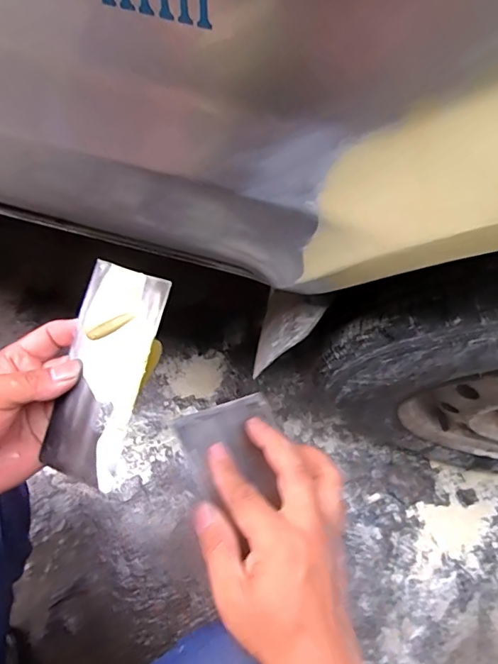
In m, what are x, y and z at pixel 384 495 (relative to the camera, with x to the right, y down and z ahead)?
(0.226, 0.274, 0.803)

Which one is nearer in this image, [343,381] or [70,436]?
[70,436]

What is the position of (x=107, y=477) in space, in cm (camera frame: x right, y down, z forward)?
(-8.1, 8.4, 27.5)

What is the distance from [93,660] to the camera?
2.269 ft

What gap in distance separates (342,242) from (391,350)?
0.503ft

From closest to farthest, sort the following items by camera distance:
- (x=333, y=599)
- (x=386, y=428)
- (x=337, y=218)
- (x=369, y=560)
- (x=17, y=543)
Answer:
(x=333, y=599) → (x=337, y=218) → (x=17, y=543) → (x=386, y=428) → (x=369, y=560)

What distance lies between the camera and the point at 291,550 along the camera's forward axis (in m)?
0.281

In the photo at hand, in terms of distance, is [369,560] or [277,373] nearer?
[369,560]

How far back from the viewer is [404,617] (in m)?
0.732

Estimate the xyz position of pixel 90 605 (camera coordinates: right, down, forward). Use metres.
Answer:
(-0.237, 0.409, 0.717)

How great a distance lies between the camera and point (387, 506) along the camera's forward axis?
796 millimetres

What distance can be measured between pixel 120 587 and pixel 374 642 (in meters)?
0.389

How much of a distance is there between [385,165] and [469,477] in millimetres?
703

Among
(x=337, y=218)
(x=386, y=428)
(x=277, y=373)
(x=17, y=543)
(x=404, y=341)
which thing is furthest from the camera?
(x=277, y=373)

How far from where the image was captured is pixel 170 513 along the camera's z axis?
0.776 meters

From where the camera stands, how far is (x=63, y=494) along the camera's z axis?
2.565 ft

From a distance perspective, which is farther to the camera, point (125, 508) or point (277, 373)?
point (277, 373)

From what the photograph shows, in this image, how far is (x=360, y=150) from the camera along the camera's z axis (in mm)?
296

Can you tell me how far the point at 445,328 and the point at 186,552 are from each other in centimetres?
55.6

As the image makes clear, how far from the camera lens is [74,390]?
1.007 ft

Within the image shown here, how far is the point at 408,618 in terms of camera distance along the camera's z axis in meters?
0.731

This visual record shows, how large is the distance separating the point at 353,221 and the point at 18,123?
0.256 meters

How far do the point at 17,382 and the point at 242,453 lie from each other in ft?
0.515
